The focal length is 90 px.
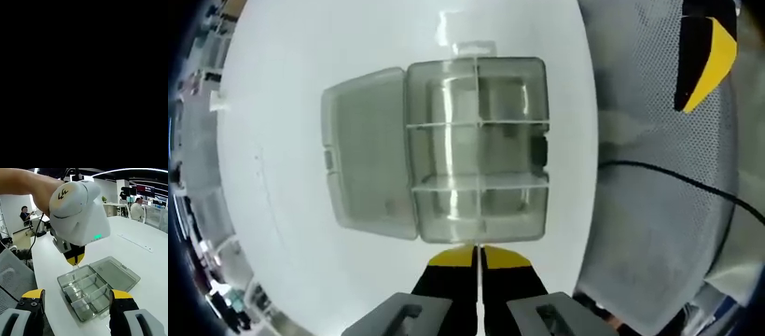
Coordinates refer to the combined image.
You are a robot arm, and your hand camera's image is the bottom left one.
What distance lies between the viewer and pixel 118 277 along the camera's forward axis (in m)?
0.292

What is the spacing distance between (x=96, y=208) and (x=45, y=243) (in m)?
0.568

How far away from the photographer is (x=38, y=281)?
0.993 feet

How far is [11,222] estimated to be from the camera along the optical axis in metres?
3.089

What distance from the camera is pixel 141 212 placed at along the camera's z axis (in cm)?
171.1

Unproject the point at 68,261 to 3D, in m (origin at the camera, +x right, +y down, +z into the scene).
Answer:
(-0.036, 0.023, 0.211)

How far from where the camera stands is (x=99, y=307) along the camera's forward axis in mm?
220

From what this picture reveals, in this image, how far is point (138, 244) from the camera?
1.614 ft

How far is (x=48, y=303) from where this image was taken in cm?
23.0

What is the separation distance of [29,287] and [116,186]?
22.560ft

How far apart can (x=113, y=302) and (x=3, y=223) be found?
4.164 metres

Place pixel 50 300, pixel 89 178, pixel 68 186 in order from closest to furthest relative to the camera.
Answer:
pixel 68 186 → pixel 50 300 → pixel 89 178

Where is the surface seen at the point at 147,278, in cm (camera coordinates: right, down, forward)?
(25.7, 10.5, 27.7)

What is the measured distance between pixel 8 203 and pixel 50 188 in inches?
187.40

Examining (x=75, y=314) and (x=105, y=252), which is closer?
(x=75, y=314)

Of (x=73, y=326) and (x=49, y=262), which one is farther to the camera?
(x=49, y=262)

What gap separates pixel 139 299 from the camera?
0.218 metres

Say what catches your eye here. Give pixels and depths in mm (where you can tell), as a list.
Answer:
- thin clear divider (74, 268)
- lid (116, 272): 312 mm
